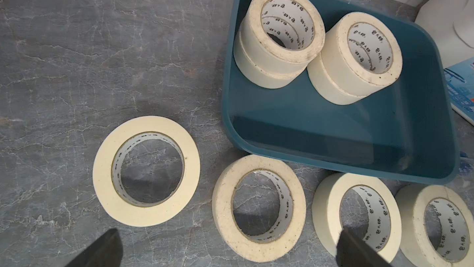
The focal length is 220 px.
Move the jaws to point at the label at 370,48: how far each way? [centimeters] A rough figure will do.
right 23 cm, up 2 cm

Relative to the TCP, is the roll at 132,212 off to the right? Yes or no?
no

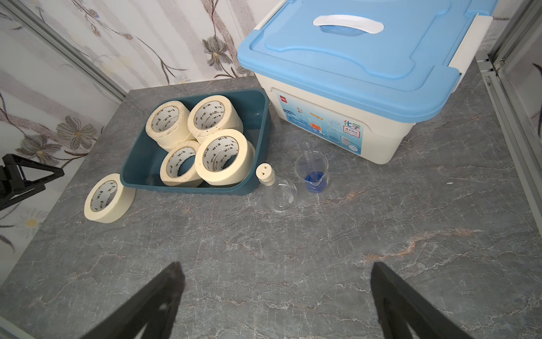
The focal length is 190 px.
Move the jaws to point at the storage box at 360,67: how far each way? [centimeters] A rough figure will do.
right 11 cm, up 8 cm

